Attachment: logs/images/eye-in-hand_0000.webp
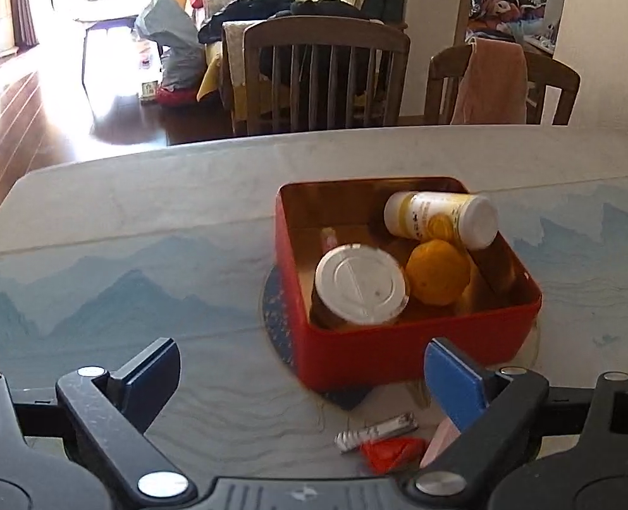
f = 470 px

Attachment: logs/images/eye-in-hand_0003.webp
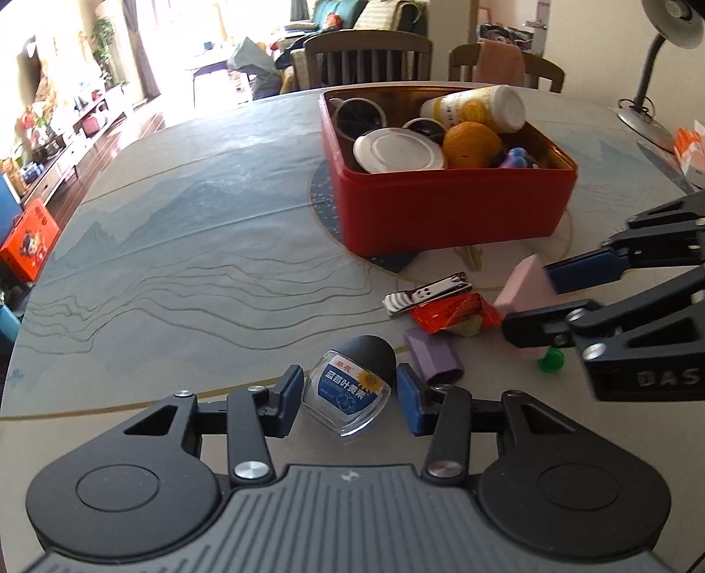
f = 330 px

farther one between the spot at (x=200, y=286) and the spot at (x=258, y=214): The spot at (x=258, y=214).
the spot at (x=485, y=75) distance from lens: 79 cm.
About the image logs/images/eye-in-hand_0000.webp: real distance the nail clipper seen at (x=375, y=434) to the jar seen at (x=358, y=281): 12 cm.
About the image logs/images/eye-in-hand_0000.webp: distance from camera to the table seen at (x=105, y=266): 41 cm.
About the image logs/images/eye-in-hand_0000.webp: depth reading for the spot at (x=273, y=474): 27 cm.
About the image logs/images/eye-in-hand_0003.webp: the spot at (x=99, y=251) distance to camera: 25 cm.
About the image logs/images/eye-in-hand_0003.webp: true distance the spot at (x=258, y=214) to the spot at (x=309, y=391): 16 cm.
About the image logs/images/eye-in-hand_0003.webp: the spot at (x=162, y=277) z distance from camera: 22 cm.
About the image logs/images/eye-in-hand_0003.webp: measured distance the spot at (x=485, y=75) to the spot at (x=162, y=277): 103 cm.
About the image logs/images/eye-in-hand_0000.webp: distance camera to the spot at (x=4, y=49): 349 cm.
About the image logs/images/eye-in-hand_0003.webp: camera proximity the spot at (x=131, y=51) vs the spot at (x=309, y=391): The spot at (x=309, y=391).
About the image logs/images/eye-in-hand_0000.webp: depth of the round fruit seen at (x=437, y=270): 36 cm.
